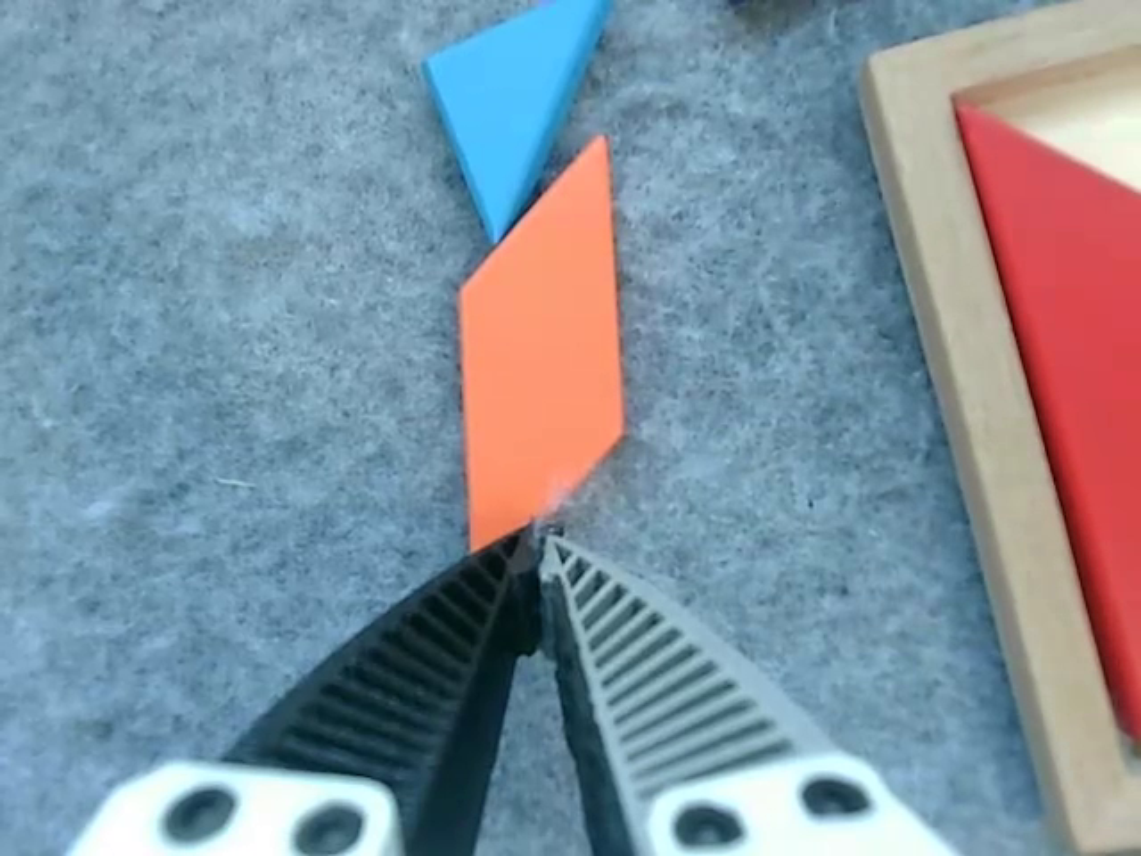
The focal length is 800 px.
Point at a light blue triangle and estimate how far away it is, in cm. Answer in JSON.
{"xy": [517, 90], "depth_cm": 12.9}
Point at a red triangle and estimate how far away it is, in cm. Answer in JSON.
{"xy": [1070, 268], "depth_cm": 11.6}
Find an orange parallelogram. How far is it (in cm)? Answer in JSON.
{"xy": [541, 366], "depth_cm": 12.4}
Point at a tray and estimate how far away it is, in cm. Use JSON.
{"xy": [936, 357], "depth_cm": 12.0}
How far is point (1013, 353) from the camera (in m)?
0.117
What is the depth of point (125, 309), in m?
0.141
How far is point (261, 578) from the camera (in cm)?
13.6
